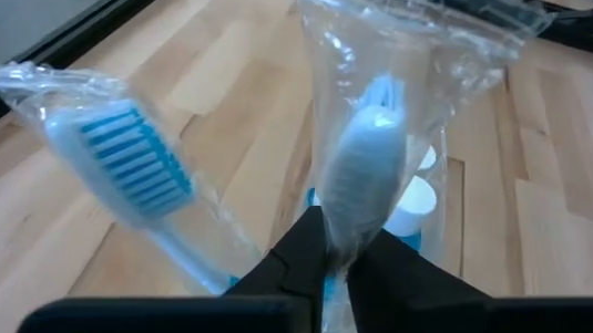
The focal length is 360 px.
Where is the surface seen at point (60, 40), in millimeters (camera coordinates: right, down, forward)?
(-209, -112, 315)

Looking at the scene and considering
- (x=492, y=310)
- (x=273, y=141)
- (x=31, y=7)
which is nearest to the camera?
(x=492, y=310)

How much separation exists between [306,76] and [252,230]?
0.578 feet

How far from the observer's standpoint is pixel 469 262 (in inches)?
9.79

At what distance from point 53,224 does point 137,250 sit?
5.8cm

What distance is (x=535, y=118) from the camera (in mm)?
360

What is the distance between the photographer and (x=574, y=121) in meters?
0.366

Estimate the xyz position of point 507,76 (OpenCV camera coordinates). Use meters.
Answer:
(0.239, -0.102, 0.400)

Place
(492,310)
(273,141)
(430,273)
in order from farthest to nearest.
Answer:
(273,141), (430,273), (492,310)

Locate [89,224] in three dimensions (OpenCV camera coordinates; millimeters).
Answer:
(-133, 37, 231)

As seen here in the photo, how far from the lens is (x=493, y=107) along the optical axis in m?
0.363

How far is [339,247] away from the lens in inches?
3.32

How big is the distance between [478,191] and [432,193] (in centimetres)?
15.6

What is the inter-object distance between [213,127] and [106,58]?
0.437ft

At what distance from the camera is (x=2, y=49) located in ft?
5.063

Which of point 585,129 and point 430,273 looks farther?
point 585,129

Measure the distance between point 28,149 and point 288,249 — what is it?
0.266 m

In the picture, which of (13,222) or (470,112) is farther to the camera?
(470,112)

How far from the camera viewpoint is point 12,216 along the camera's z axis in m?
0.227

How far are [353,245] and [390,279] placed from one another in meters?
0.020

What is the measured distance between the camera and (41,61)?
295 millimetres

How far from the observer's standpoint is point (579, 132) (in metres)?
0.357

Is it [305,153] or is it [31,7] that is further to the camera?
[31,7]
